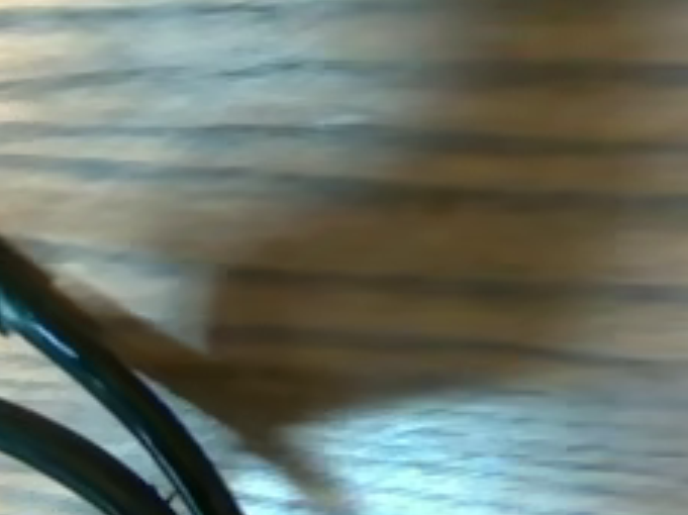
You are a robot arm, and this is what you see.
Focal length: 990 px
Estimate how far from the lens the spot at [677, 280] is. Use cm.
10.1
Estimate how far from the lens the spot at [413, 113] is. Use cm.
9.8
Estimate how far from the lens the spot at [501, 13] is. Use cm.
9.4
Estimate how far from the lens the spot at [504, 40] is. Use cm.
9.4
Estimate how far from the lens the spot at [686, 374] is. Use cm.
10.5
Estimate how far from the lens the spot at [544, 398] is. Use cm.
10.7
